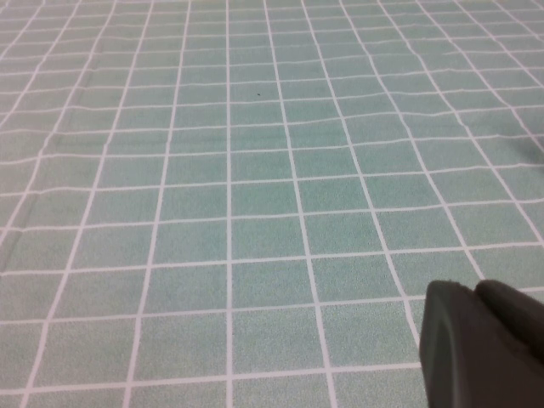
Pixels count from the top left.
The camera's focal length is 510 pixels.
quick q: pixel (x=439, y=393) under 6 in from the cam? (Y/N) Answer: Y
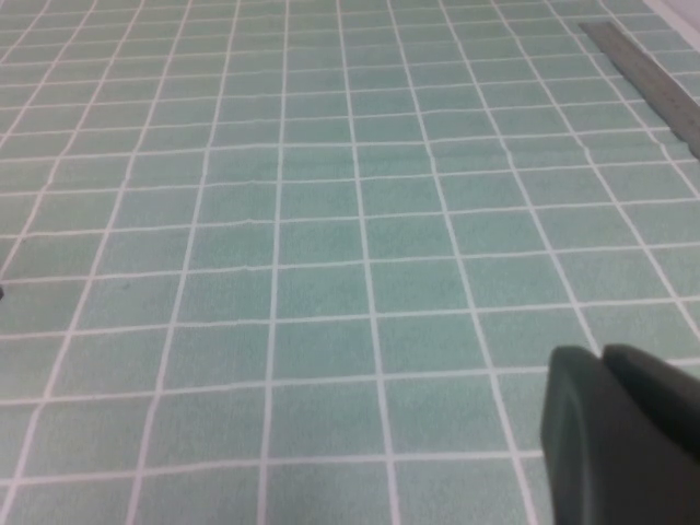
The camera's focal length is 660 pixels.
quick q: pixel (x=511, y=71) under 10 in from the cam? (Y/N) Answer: N
